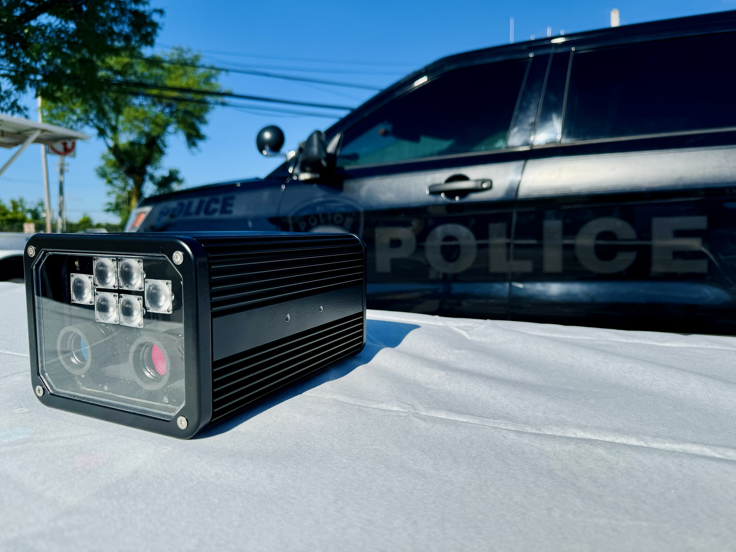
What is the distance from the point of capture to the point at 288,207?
2621 millimetres

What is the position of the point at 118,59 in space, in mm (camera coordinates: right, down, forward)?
(-10290, -8925, 20656)

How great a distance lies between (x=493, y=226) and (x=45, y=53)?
11.1 meters

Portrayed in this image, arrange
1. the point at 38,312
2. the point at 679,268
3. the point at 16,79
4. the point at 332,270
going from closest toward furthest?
the point at 38,312 < the point at 332,270 < the point at 679,268 < the point at 16,79

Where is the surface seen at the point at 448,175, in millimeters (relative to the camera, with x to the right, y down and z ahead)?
(364, -454, 2260)

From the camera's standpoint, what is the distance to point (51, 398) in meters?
0.97

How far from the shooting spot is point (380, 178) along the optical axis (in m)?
2.43

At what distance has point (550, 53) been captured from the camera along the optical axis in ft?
7.49

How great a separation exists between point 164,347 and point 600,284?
1693 millimetres

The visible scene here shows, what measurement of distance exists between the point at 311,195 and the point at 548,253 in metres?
1.21

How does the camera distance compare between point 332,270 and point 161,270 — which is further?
point 332,270

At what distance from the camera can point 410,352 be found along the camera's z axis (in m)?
1.51

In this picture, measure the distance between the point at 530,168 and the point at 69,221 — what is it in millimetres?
31474

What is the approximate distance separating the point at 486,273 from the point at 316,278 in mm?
1166

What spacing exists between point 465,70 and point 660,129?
0.93 meters

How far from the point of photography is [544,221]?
2.06m

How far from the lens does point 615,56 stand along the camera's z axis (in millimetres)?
2150

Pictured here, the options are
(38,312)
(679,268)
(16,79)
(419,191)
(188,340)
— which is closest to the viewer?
(188,340)

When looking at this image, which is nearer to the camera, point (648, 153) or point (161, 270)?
point (161, 270)

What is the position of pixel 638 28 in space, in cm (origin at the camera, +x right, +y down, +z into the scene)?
(115, -105, 212)

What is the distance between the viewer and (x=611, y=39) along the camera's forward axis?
2.17 m

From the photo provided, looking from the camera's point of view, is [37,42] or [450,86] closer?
[450,86]

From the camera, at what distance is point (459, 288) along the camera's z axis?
223 centimetres
